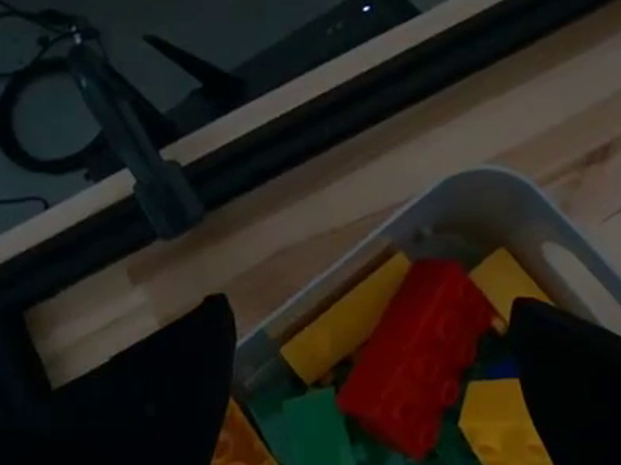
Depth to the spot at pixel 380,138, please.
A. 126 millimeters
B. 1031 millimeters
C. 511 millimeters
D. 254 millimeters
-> D. 254 millimeters
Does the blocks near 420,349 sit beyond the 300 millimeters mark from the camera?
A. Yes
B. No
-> B. No
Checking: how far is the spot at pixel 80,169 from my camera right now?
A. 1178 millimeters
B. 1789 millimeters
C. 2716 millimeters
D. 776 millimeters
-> A. 1178 millimeters
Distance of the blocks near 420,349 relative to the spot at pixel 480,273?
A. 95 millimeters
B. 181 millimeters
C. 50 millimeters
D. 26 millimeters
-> C. 50 millimeters
